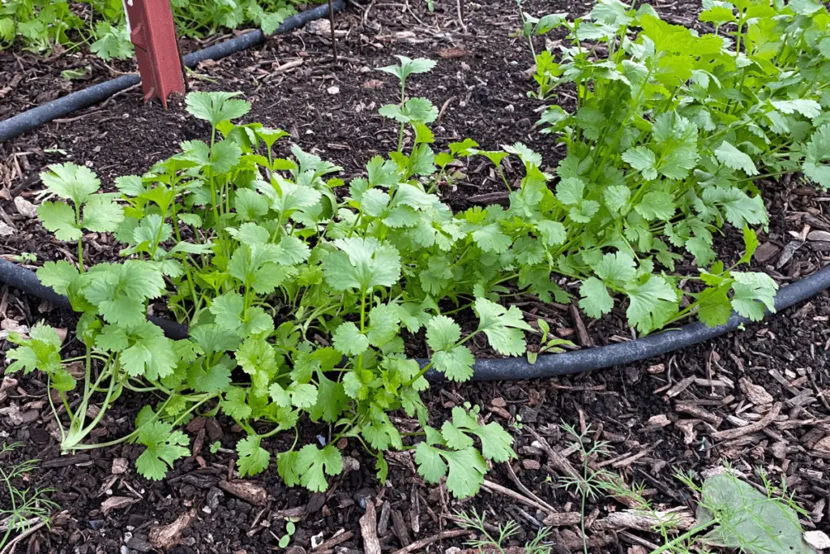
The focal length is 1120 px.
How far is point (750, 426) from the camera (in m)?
0.770
